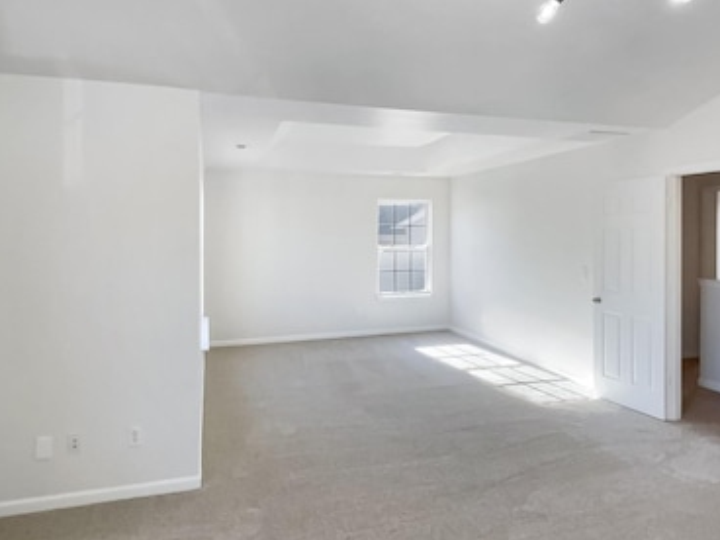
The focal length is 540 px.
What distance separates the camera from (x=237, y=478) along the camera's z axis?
3.47 m

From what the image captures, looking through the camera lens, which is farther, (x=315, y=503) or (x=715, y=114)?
(x=715, y=114)

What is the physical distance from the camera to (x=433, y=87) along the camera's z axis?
11.5 ft

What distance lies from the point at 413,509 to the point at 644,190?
3306mm

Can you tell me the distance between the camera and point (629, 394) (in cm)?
464

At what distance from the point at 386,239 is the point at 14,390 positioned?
612 cm

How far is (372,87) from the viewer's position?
11.4 feet

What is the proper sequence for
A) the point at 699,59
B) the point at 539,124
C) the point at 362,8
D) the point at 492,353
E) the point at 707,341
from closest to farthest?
the point at 362,8
the point at 699,59
the point at 539,124
the point at 707,341
the point at 492,353

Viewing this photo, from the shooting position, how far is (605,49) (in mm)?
3191

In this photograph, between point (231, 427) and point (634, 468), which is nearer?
point (634, 468)

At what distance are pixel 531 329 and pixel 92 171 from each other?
495cm

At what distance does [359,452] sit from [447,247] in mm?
5434

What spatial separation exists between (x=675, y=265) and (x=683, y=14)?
6.96ft

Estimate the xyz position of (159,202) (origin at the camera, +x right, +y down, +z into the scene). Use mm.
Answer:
(-1155, -385, 3275)

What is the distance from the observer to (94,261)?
318cm

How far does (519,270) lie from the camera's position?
6.60 metres

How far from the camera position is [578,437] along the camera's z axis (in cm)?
397

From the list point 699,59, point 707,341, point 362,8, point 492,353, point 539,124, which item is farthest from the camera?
point 492,353

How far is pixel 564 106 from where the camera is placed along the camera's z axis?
152 inches

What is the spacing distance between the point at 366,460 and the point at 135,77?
109 inches

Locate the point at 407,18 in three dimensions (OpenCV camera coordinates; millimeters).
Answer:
(266, -1305, 2858)

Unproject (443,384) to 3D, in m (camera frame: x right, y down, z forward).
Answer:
(0.89, 1.21, 5.54)
